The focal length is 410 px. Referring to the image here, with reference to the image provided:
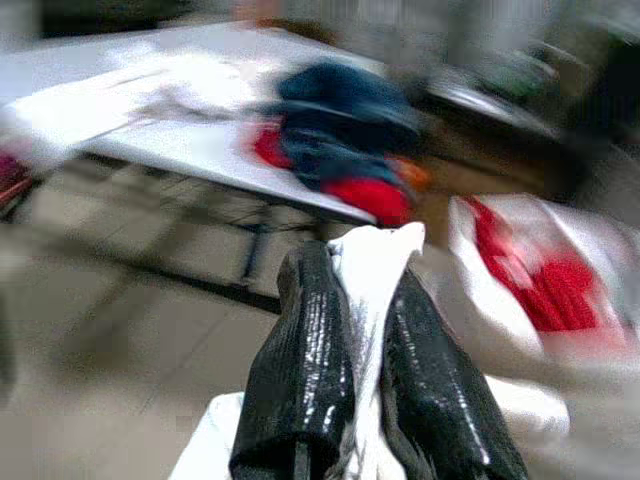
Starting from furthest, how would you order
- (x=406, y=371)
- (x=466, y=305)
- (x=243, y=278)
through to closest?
(x=243, y=278), (x=466, y=305), (x=406, y=371)

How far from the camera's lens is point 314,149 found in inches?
22.44

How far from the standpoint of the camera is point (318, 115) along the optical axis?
58.2 centimetres

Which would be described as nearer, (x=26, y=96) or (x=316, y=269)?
(x=316, y=269)

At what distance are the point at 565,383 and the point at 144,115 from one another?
63.3cm

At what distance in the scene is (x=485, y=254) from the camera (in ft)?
1.784

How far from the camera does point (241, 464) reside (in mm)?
58

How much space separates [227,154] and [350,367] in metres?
0.577

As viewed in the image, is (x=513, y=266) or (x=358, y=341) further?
(x=513, y=266)

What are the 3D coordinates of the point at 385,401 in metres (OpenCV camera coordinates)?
(0.010, 0.026, 0.063)

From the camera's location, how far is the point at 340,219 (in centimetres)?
56.0

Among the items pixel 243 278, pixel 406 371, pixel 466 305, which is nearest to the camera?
pixel 406 371

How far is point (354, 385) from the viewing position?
6.1 cm

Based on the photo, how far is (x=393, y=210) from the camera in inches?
22.24

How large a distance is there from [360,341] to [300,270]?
0.74 inches

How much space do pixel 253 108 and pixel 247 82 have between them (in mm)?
53

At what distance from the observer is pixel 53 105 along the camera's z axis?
0.565m

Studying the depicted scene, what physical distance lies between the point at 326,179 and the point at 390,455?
0.520m

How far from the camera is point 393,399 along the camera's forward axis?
6.1cm

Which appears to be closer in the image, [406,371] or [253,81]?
[406,371]

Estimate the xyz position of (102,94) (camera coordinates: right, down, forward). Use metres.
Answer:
(-0.331, -0.220, 0.612)

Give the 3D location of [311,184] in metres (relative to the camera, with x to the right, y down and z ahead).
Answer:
(-0.012, -0.078, 0.578)
